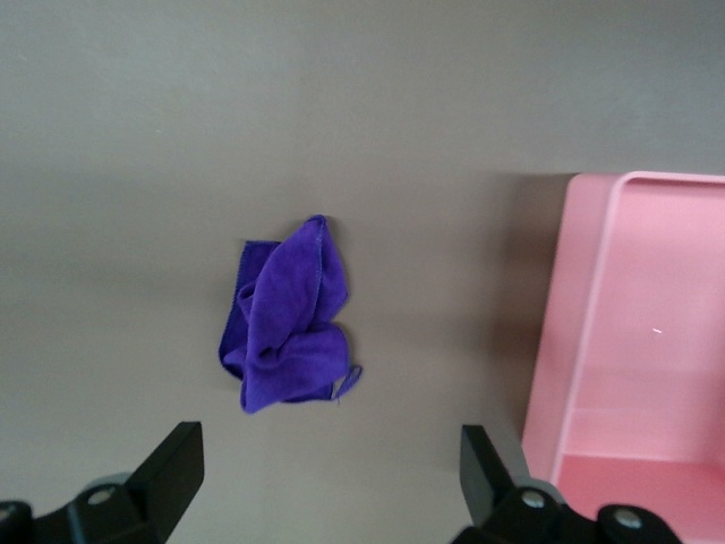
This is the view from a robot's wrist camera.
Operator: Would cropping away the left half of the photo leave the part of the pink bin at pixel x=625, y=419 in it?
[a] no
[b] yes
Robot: b
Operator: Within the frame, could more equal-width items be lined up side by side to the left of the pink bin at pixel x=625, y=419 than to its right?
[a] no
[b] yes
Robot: b
